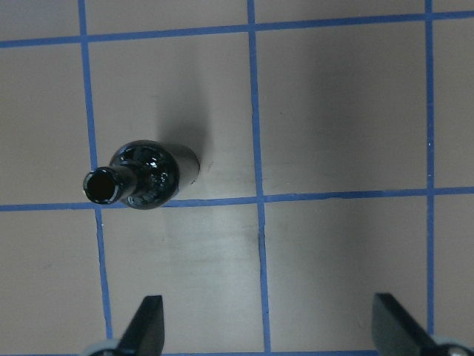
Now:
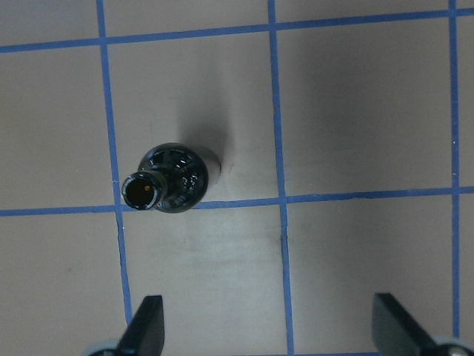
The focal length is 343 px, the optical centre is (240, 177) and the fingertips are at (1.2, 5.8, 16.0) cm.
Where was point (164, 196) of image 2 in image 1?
[133, 192]
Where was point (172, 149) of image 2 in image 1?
[144, 146]
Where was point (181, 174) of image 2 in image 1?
[149, 171]
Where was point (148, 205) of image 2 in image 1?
[109, 199]
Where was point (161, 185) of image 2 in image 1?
[122, 180]
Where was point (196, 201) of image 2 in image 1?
[167, 198]
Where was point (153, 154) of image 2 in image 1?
[125, 150]
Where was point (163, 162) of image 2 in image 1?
[133, 158]
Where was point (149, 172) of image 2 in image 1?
[113, 167]
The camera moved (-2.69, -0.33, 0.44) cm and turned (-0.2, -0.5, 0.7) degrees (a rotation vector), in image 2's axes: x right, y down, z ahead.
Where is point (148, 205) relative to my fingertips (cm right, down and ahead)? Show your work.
Match in image 1: (109, 199)
Lens distortion: small
Without the rotation = (109, 199) rotated by (0.2, 0.5, -0.7) degrees = (113, 199)
Parallax in x = 113 - 148 = -35 px
Pixels from centre = 113 - 240 = -127 px
Depth = (focal length * move right - pixels from centre * move ahead) / parallax = (343 * (-2.69) - (-127) * 0.44) / (-35) = (-922.67 - (-55.88)) / (-35) = -866.79 / (-35) = 24.8 cm
Right of the camera = (x - centre x) * depth / focal length = (148 - 240) * 24.8 / 343 = -6.7 cm
Down from the camera = (y - centre y) * depth / focal length = (205 - 177) * 24.8 / 343 = 2.0 cm
Offset = (right, down, depth) - fingertips = (-6.7, 2.0, 24.8) - (1.2, 5.8, 16.0) = (-7.9, -3.8, 8.8) cm
Between the fingers? no
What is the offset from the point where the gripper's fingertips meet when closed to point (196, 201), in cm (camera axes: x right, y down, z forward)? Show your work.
Match in image 1: (167, 198)
Lens distortion: small
Without the rotation = (167, 198) rotated by (0.2, 0.5, -0.7) degrees = (170, 198)
Parallax in x = 170 - 196 = -26 px
Pixels from centre = 170 - 240 = -70 px
Depth = (focal length * move right - pixels from centre * move ahead) / parallax = (343 * (-2.69) - (-70) * 0.44) / (-26) = (-922.67 - (-30.8)) / (-26) = -891.87 / (-26) = 34.3 cm
Right of the camera = (x - centre x) * depth / focal length = (196 - 240) * 34.3 / 343 = -4.4 cm
Down from the camera = (y - centre y) * depth / focal length = (201 - 177) * 34.3 / 343 = 2.4 cm
Offset = (right, down, depth) - fingertips = (-4.4, 2.4, 34.3) - (1.2, 5.8, 16.0) = (-5.6, -3.4, 18.3) cm
Between the fingers? no
